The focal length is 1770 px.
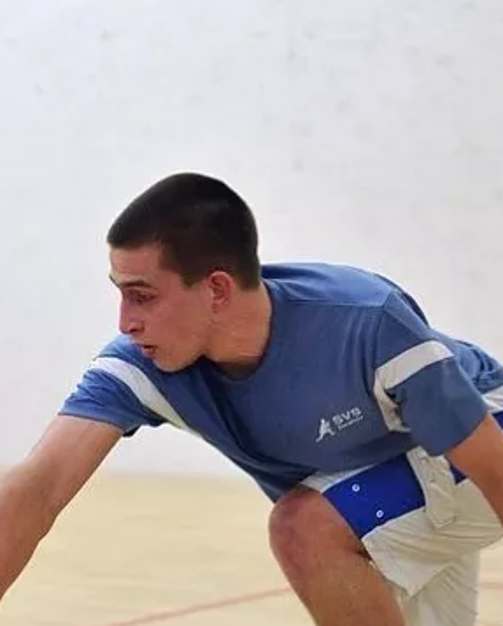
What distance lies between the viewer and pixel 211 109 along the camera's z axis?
5593 mm

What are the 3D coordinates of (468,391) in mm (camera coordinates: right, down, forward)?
(196, 71, 1591)

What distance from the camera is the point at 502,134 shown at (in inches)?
192

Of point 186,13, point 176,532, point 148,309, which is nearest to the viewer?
point 148,309

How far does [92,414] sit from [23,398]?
14.9ft

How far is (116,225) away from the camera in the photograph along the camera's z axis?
5.33 feet

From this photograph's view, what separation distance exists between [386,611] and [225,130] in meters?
3.92

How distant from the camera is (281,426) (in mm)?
1713

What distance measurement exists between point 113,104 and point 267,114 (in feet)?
2.13

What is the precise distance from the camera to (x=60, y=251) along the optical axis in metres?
6.03

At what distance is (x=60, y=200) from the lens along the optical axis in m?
6.02

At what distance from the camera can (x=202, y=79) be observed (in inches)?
221

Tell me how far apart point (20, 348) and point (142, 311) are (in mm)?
4610

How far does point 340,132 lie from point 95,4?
1088 mm

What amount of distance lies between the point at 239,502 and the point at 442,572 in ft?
10.1

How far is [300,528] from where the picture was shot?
69.7 inches

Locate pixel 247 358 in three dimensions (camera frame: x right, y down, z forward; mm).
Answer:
(-3, 44, 1697)

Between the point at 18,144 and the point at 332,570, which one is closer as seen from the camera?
the point at 332,570

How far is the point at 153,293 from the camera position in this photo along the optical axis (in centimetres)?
161

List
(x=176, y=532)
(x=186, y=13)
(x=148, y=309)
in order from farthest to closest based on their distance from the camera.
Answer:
(x=186, y=13)
(x=176, y=532)
(x=148, y=309)

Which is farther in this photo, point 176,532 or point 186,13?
point 186,13

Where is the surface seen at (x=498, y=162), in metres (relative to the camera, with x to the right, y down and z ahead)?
(0.68, -0.41, 4.88)
